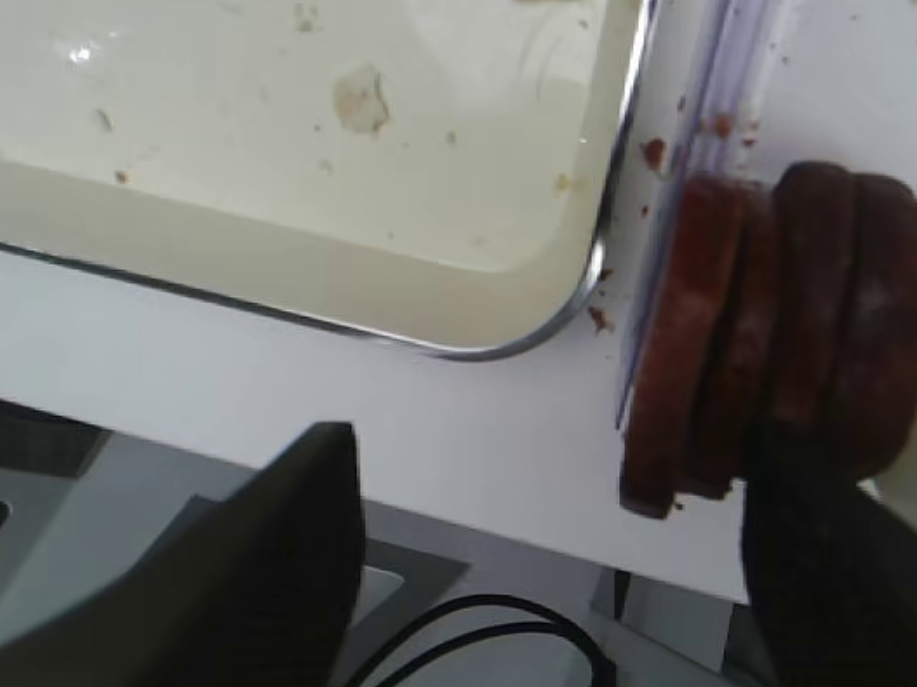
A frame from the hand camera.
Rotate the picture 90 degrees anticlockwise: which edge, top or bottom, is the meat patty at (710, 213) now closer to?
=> top
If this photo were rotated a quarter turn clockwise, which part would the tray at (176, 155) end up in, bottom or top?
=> top
